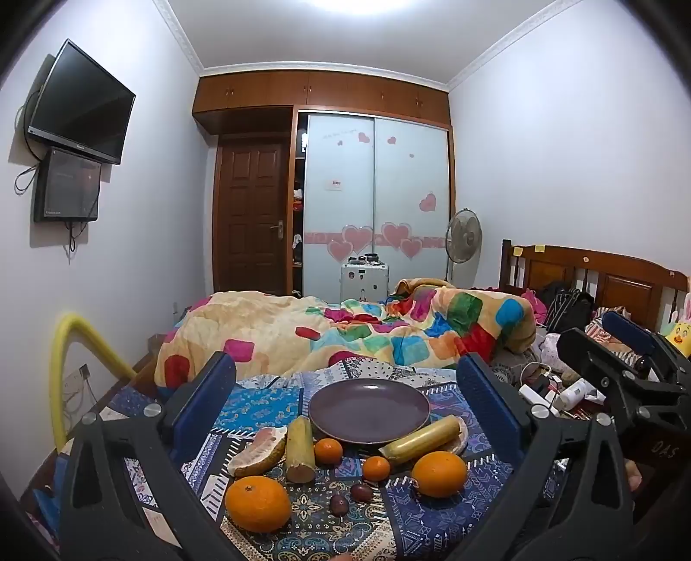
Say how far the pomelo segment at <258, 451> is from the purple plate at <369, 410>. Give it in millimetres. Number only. 197
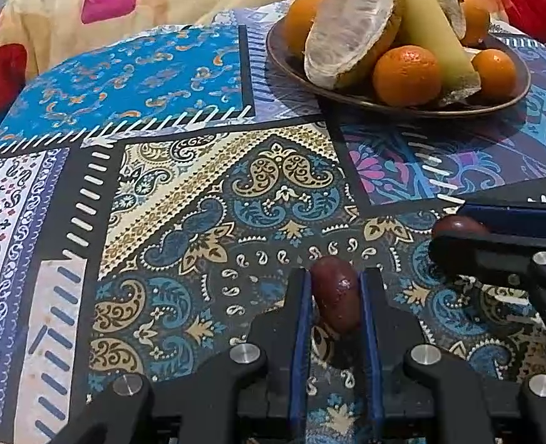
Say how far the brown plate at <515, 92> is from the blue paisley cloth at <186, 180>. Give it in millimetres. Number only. 205
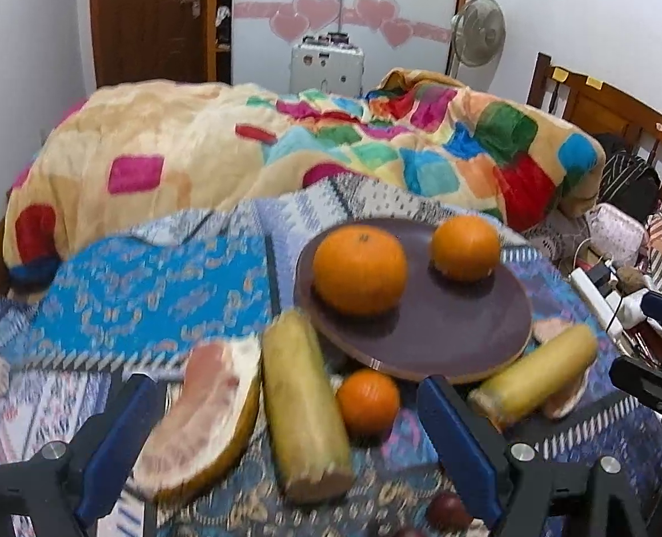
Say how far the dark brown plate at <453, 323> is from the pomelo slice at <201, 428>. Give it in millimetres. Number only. 193
